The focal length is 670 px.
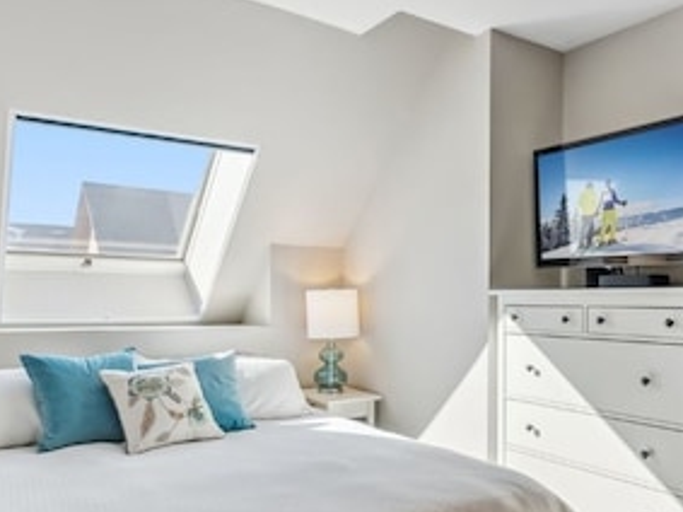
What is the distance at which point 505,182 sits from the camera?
121 inches

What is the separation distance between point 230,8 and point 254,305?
1.64 meters

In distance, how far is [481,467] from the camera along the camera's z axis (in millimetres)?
2036

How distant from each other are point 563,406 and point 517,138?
1292 millimetres

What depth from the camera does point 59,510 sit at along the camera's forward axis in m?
1.76

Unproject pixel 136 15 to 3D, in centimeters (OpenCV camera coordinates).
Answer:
(-80, -95, 285)

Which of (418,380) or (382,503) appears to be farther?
(418,380)

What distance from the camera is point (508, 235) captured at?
307 centimetres

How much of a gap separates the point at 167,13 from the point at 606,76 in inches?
75.9

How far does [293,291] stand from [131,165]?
107 cm

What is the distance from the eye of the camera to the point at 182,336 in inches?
140

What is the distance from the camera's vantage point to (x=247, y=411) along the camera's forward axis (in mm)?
2967

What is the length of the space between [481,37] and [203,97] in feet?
4.27

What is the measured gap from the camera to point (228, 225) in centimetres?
370

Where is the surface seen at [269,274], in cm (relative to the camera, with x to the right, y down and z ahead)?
(-39, 11, 384)

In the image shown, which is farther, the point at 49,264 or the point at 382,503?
the point at 49,264

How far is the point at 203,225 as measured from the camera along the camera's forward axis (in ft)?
12.7

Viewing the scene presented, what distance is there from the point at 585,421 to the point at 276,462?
1156 millimetres

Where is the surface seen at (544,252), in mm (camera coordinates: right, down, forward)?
(921, -11, 2933)

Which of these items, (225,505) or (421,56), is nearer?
(225,505)

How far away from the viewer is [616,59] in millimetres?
2985

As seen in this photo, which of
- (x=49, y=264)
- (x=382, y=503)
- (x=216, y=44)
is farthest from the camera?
(x=49, y=264)

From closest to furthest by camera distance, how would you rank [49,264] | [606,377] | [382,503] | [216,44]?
[382,503] < [606,377] < [216,44] < [49,264]
